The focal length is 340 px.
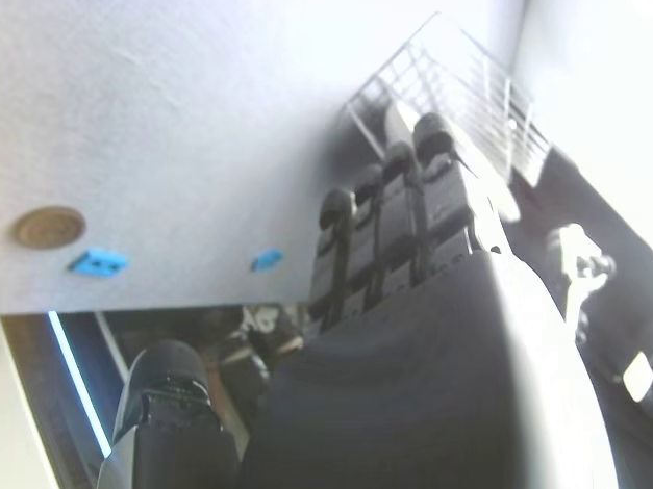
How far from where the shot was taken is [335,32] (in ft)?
0.952

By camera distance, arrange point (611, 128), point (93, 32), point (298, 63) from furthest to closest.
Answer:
point (611, 128) > point (298, 63) > point (93, 32)

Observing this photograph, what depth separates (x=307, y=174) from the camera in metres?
0.443

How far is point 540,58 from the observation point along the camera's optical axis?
452 mm

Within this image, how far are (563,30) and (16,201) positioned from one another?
0.565m

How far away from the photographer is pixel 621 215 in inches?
22.29

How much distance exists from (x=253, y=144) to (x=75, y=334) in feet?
1.769

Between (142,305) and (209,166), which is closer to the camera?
(209,166)

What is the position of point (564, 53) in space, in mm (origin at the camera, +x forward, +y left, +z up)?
(417, -298, 239)

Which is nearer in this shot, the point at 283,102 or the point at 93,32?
the point at 93,32

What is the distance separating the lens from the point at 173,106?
0.263 m

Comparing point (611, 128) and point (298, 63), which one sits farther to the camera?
point (611, 128)

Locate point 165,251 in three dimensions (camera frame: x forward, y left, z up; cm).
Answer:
(40.4, 18.3, -0.8)

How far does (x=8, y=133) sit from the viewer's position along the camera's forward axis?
214mm

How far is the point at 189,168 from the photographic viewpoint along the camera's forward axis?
0.320m

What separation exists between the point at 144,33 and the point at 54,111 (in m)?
0.073

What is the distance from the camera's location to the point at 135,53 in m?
0.218

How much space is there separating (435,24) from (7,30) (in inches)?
13.18

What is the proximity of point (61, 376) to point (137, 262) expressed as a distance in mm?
337

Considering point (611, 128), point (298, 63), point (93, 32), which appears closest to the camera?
point (93, 32)

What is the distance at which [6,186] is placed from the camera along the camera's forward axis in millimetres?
239

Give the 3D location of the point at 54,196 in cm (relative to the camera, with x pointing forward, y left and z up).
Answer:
(26.6, 20.1, 3.6)

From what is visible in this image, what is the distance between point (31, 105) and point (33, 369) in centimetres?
50.7
